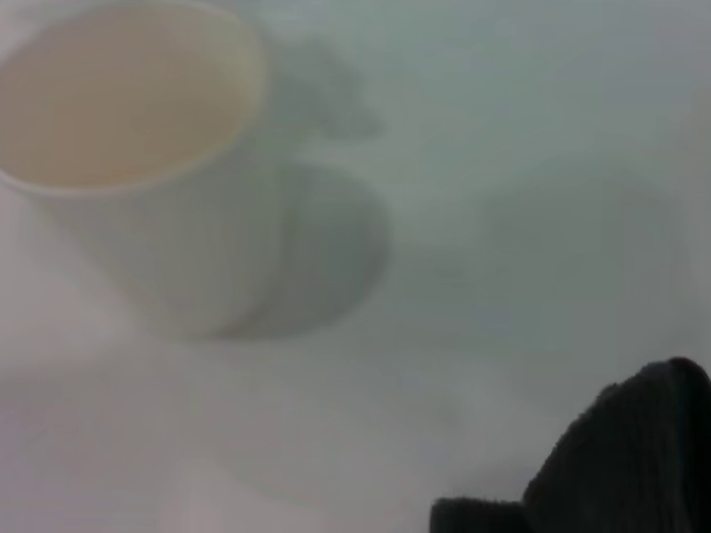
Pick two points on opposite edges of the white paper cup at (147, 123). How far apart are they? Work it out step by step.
True size: about 8.9 cm
Opposite edges: (52, 27), (278, 256)
Size in pixels = sqrt((278 - 52)^2 + (256 - 27)^2) = 322 px
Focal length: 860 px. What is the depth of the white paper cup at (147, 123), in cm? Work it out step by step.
Distance = focal length * true size / size in pixels = 860 * 8.9 / 322 = 23.8 cm
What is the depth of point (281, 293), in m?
0.277
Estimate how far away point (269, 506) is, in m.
0.234
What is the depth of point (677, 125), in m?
0.312
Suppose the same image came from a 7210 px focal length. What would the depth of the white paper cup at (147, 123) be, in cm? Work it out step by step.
Distance = focal length * true size / size in pixels = 7210 * 8.9 / 322 = 199.3 cm
